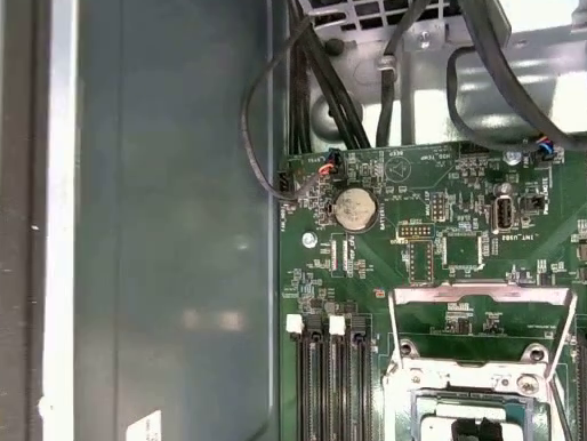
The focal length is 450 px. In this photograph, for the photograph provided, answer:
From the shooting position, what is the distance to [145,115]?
123 millimetres

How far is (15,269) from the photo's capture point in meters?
0.090

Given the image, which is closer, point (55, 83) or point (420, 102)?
point (55, 83)

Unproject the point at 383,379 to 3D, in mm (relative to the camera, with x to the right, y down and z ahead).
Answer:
(37, 66, 183)

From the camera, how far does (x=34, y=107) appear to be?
0.096 meters

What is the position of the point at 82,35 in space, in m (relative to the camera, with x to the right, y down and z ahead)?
(-0.047, -0.041, 0.103)

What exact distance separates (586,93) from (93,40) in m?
0.182

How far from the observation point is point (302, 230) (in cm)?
19.8

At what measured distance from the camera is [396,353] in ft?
0.597

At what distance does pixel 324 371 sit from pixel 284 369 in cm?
1.8

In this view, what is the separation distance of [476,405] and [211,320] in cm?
10.7

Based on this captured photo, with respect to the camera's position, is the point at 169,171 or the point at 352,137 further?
the point at 352,137

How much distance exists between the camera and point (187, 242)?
137 mm

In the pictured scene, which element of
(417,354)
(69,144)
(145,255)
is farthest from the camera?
(417,354)

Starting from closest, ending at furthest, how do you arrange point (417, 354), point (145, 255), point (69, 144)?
point (69, 144) < point (145, 255) < point (417, 354)

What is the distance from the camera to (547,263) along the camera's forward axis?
17.1cm

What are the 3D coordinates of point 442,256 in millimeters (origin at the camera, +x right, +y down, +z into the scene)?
(60, 15, 181)

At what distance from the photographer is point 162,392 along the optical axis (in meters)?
0.120

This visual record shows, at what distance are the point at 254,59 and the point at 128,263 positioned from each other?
0.108 meters

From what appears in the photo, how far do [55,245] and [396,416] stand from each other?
0.149 m

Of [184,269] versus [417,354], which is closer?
[184,269]

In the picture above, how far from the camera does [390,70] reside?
20.1 centimetres
